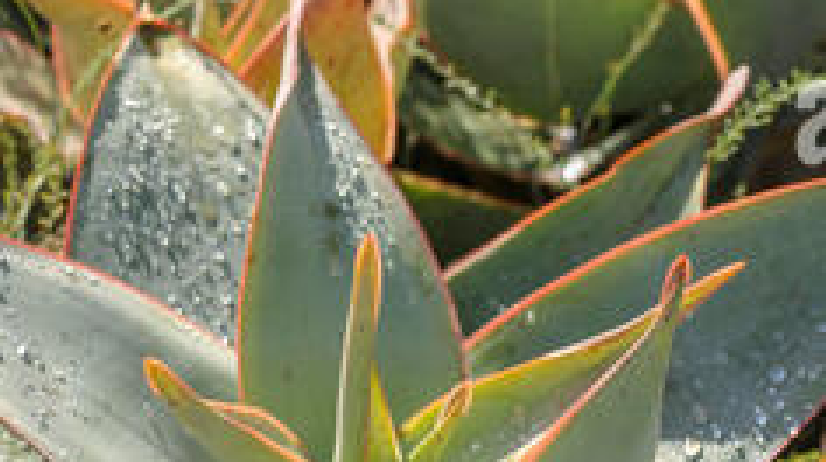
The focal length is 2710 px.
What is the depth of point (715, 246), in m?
1.32
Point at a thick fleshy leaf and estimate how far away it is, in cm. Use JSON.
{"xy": [320, 271], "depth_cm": 128.9}
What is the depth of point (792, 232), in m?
1.31
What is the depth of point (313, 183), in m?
1.28
